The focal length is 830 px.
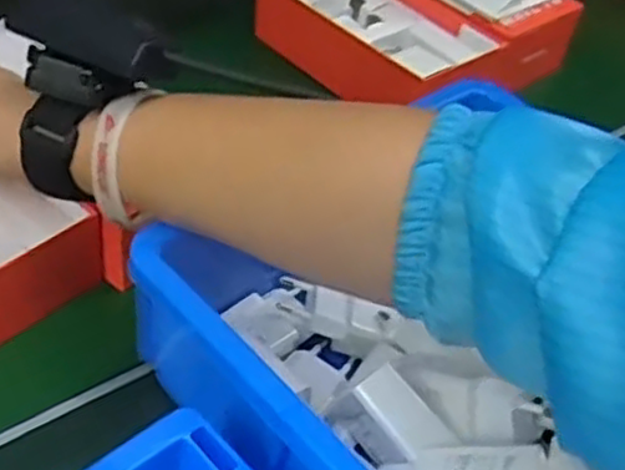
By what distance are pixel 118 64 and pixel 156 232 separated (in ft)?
0.236

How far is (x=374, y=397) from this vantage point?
35.0cm

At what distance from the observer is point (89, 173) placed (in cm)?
35.3

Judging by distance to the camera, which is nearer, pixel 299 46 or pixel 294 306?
pixel 294 306

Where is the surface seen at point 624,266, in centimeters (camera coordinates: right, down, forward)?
(8.6, 0.9, 24.4)

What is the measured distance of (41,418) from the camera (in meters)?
0.397

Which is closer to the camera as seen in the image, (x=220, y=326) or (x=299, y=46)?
(x=220, y=326)

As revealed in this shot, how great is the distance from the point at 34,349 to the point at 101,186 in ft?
0.481

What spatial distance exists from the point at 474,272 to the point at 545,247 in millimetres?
26

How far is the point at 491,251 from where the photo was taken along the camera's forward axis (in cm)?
27.0

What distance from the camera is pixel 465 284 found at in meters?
0.285

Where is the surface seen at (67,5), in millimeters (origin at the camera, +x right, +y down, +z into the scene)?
(-103, -96, 348)

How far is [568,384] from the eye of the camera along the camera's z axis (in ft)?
0.834

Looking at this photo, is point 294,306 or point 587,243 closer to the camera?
point 587,243

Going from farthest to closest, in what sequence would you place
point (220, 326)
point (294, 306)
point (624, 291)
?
point (294, 306) → point (220, 326) → point (624, 291)

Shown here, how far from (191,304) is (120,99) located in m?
0.094

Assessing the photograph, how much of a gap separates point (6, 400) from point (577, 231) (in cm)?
32.0

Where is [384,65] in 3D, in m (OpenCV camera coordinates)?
(0.048, -0.117, 0.599)

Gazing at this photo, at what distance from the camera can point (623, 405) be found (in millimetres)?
240

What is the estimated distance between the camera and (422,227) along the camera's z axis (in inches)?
11.46

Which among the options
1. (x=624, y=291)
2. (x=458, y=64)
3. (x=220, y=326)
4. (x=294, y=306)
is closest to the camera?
(x=624, y=291)

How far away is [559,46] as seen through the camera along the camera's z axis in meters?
0.694

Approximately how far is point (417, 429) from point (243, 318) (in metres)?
0.120
